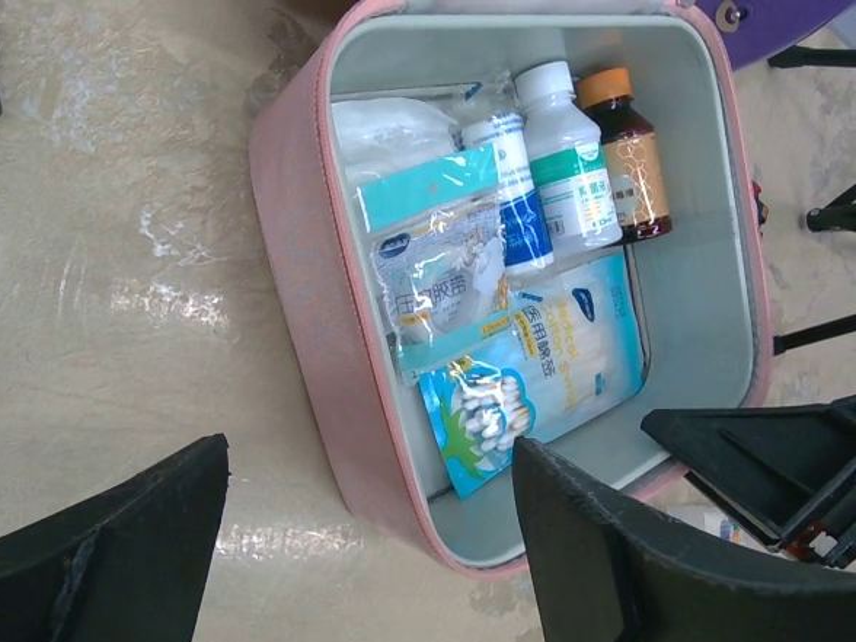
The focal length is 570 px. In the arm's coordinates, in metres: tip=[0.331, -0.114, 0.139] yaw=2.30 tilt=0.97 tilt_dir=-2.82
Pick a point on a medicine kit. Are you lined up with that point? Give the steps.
Medicine kit: pixel (450, 338)
Going straight down, the gripper lands at: (236, 412)
Error right in the image ≈ 0.091 m
Error up in the image ≈ 0.034 m
Image right, in the arm's axes = (cos(yaw), sin(yaw)) = (cos(2.30), sin(2.30)) = (-0.666, 0.746)
Image up, in the arm's axes = (-sin(yaw), cos(yaw)) = (-0.746, -0.666)
Move = error right × image right + error up × image up = 0.091 × (-0.666, 0.746) + 0.034 × (-0.746, -0.666) = (-0.086, 0.045) m
Target = tip + move = (0.331, -0.114) + (-0.086, 0.045) = (0.245, -0.069) m
Length of the move = √((-0.086)² + 0.045²) = 0.097 m
Lined up (within 0.02 m)? 0.097 ≥ 0.02, so no
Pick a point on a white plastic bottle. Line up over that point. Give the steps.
White plastic bottle: pixel (562, 139)
Going straight down, the gripper lands at: (236, 412)
Error right in the image ≈ 0.152 m
Error up in the image ≈ 0.140 m
Image right, in the arm's axes = (cos(yaw), sin(yaw)) = (cos(2.30), sin(2.30)) = (-0.666, 0.746)
Image up, in the arm's axes = (-sin(yaw), cos(yaw)) = (-0.746, -0.666)
Move = error right × image right + error up × image up = 0.152 × (-0.666, 0.746) + 0.140 × (-0.746, -0.666) = (-0.206, 0.020) m
Target = tip + move = (0.331, -0.114) + (-0.206, 0.020) = (0.125, -0.094) m
Length of the move = √((-0.206)² + 0.020²) = 0.207 m
Lined up before moving (within 0.02 m)? 0.207 ≥ 0.02, so no
